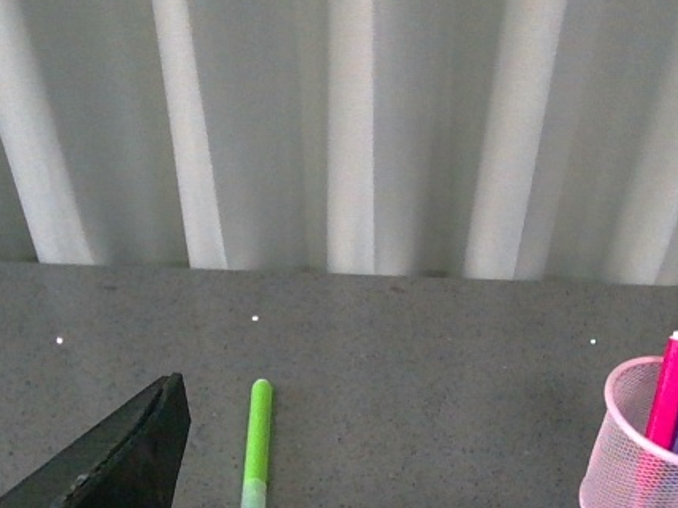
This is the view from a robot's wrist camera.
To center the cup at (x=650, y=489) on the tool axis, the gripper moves 0.14 metres to the right and 0.22 metres down.
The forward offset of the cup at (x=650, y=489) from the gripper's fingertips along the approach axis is 0.17 metres.
